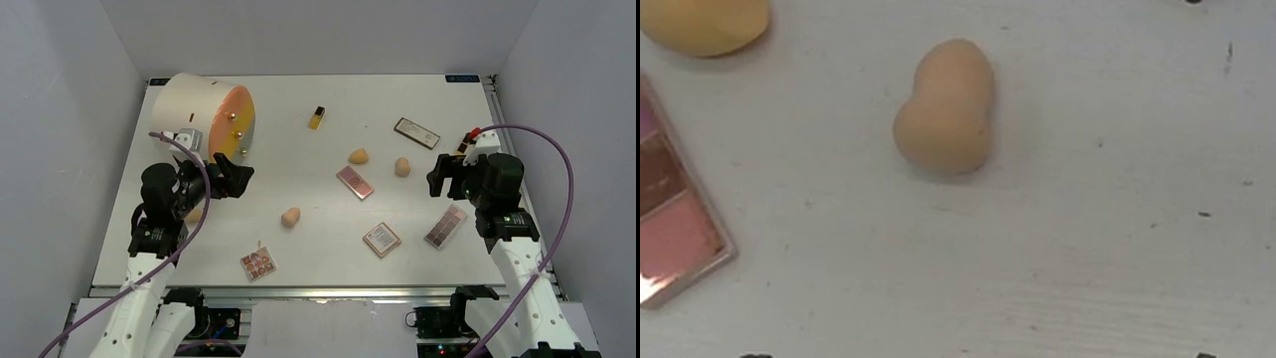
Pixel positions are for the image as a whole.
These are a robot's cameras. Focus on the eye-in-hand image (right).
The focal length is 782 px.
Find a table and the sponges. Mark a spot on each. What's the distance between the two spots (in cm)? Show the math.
Table: at (1034, 342), depth ≈ 31.0 cm
Sponges: at (949, 106), depth ≈ 30.0 cm
Offset in the image plane ≈ 9.8 cm
Depth offset = 31.0 - 30.0 = 1.0 cm
Distance = sqrt(offset in the image plane^2 + depth offset^2) = sqrt(9.8^2 + 1.0^2) = 9.9 cm
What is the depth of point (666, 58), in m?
0.36
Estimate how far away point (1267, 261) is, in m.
0.31
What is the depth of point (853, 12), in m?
0.35
